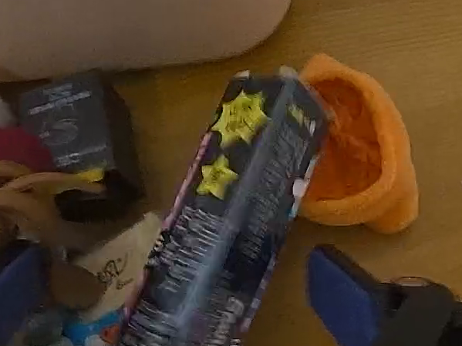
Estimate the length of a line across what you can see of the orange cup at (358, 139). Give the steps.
True size ≈ 4.9 cm
Edge pixels: (358, 225), (359, 71)
Size in the image = sqrt((359 - 358)^2 + (225 - 71)^2) = 154 px
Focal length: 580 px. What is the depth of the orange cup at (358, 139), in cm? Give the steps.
Distance = focal length * true size / size in the image = 580 * 4.9 / 154 = 18.5 cm
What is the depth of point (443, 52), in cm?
20.5
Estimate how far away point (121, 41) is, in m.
0.20
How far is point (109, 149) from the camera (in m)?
0.18
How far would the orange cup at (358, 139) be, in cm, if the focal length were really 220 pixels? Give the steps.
Distance = focal length * true size / size in the image = 220 * 4.9 / 154 = 7.0 cm
